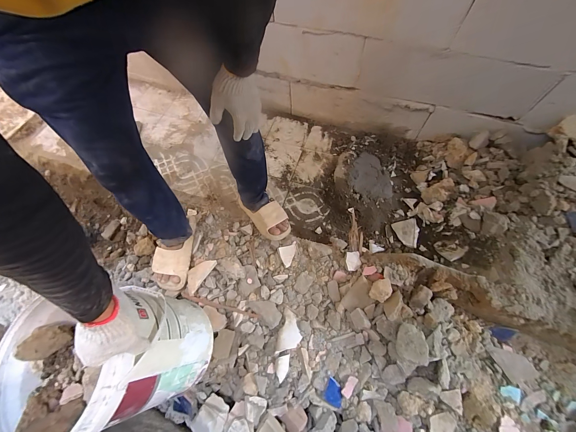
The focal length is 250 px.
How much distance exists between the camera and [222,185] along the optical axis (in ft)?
3.446

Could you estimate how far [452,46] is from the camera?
29.65 inches

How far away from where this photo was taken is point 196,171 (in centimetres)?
109.4

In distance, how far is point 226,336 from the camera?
776 millimetres

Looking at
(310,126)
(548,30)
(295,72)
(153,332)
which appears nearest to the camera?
(153,332)

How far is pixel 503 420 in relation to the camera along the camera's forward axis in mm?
695

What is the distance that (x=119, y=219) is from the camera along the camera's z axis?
1.105 m

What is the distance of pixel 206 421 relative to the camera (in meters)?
0.642

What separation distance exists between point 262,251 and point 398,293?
443 mm

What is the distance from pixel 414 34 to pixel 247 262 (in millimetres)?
894

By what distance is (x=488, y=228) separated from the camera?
2.554 ft

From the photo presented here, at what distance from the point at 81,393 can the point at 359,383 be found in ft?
2.168

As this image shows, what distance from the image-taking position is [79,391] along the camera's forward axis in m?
0.446

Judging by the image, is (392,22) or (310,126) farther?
(310,126)

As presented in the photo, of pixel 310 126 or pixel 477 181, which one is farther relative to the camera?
pixel 310 126

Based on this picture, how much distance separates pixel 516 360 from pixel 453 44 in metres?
0.968

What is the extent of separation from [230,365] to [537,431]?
2.977ft

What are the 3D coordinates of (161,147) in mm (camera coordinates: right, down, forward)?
(-602, -327, 1167)

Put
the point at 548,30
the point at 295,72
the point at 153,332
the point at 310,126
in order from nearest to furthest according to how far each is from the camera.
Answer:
the point at 153,332 → the point at 548,30 → the point at 295,72 → the point at 310,126

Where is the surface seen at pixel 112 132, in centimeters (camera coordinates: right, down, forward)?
(-35.6, -16.9, 49.8)

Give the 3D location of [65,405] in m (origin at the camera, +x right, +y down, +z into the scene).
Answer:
(-0.389, 0.332, 0.430)

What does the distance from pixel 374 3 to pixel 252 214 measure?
0.767 m

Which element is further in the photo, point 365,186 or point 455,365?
point 365,186
